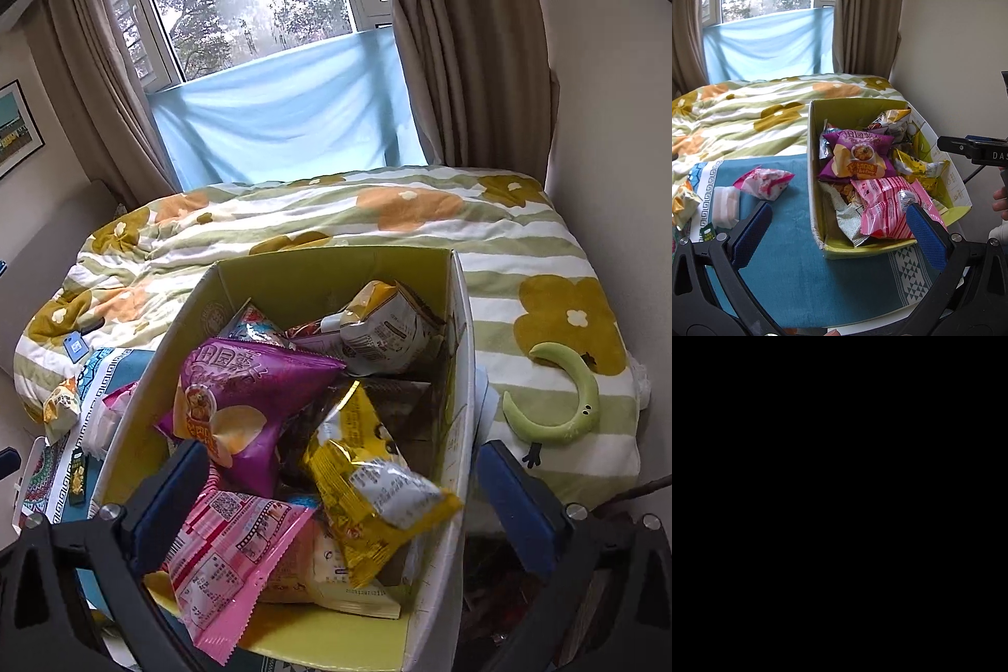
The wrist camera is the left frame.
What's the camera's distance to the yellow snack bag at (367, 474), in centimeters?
14.1 cm
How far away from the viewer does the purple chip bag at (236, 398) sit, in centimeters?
19.5 cm
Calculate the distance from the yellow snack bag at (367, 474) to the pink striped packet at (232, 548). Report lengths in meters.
0.082 m
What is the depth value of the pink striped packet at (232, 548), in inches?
5.2 in
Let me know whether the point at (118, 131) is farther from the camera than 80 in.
Nope
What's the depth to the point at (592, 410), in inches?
13.7 in
